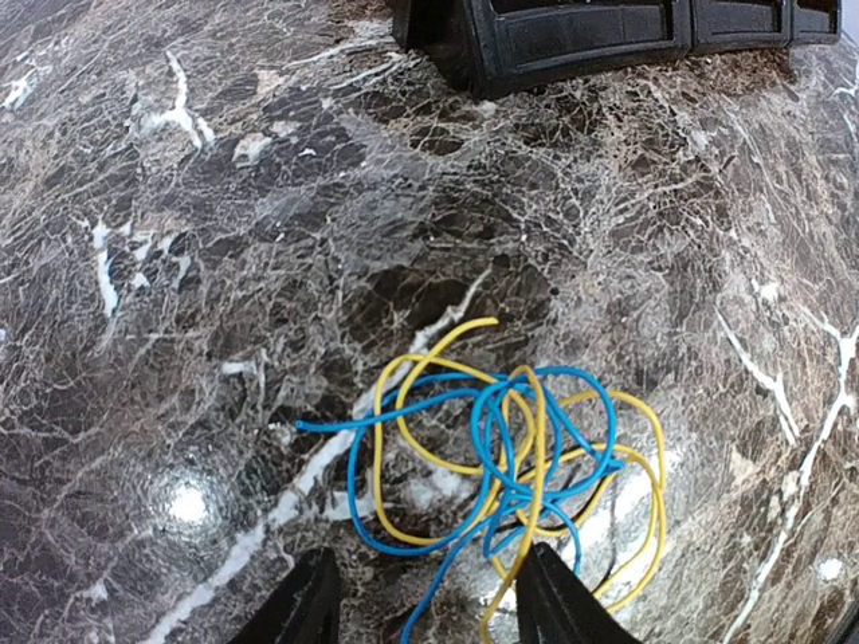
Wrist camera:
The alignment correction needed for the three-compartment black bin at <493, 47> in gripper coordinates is 2.1 cm right and 11.6 cm up.
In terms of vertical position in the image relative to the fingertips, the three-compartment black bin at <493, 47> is further up.
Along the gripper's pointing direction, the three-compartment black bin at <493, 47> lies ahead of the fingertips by 9.1 cm.
